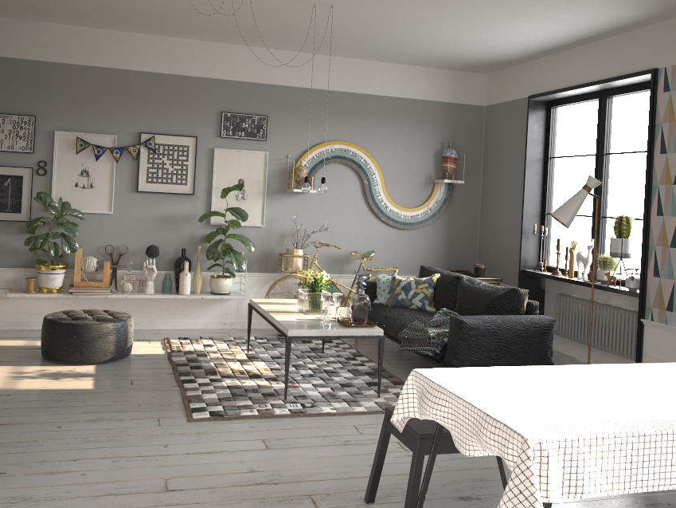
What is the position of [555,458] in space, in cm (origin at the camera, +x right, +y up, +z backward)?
(62, -58, -208)

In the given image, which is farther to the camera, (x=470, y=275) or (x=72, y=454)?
(x=470, y=275)

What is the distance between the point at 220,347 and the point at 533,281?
132 inches

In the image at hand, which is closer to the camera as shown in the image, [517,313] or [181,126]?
[517,313]

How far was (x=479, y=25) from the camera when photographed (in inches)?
236

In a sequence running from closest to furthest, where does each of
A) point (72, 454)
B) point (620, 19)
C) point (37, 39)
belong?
point (72, 454) → point (620, 19) → point (37, 39)

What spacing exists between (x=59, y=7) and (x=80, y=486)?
4.42 meters

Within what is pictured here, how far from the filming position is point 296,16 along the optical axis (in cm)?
599

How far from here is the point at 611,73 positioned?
6147mm

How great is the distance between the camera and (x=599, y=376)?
2867mm

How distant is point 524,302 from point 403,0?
2597mm

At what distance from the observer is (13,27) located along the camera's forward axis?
6.64 m

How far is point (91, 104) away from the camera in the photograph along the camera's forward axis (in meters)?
6.92

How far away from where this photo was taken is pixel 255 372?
568 centimetres

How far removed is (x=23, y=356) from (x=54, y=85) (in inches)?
105

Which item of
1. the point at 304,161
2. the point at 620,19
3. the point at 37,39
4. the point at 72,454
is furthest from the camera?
the point at 304,161

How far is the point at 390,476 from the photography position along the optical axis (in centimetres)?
379

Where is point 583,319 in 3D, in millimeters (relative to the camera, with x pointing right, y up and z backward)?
(2339, -617, -6802)

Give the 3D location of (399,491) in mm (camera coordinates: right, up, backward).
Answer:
(304, -1172, -3599)

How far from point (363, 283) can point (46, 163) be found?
3.62 meters

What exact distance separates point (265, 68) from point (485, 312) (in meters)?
3.51

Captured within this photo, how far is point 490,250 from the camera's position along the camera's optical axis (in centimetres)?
809

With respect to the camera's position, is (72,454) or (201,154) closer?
(72,454)
